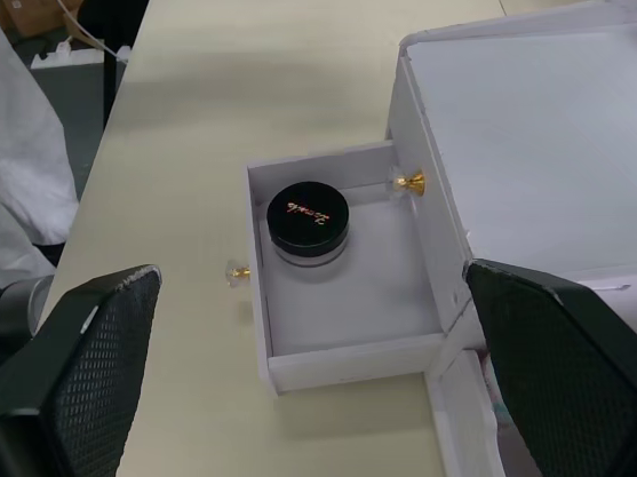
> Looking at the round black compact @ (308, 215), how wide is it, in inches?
1.9in
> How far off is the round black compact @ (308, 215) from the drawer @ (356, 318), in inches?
2.7in
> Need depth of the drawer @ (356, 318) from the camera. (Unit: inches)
10.8in
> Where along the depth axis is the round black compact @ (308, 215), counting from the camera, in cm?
27.8cm
